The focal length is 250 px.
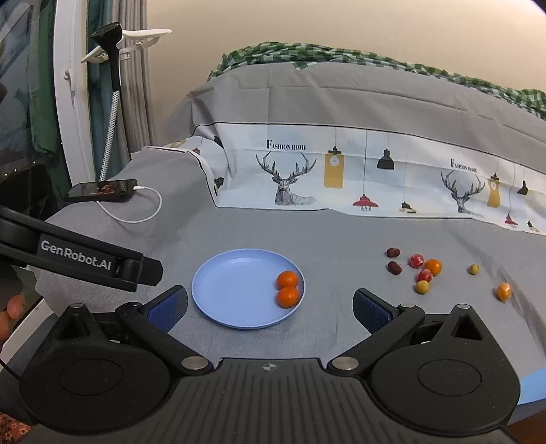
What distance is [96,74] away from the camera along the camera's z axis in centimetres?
72.3

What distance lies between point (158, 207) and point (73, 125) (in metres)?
0.886

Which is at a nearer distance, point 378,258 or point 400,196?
point 378,258

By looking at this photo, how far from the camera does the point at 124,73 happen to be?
2.265 feet

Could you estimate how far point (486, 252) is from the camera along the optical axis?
19.71 inches

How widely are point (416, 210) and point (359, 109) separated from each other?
36.1cm

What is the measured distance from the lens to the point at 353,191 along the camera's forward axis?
2.550ft

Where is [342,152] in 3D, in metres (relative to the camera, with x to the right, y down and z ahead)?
(0.224, -0.243, 0.763)

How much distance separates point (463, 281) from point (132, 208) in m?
0.712

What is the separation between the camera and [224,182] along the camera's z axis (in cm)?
79.2

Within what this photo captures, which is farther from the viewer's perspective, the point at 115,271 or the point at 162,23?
the point at 162,23

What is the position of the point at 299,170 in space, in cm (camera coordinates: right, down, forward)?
(8.8, -18.8, 80.9)

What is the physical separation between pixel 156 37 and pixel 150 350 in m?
0.963

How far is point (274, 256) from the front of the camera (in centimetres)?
51.4

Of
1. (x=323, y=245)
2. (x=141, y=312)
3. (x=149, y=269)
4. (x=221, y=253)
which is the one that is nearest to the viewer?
(x=141, y=312)

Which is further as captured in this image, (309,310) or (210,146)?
(210,146)

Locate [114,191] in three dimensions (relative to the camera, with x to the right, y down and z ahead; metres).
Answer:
(-0.308, -0.073, 0.426)

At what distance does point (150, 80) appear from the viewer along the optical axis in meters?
0.975

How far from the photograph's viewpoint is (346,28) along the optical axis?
0.712 metres

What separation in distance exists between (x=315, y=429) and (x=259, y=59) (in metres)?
0.970

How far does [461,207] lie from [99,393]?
95.8 cm

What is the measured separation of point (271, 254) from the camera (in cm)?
51.7

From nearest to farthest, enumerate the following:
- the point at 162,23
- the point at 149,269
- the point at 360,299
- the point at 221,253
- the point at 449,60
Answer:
the point at 360,299
the point at 149,269
the point at 221,253
the point at 449,60
the point at 162,23
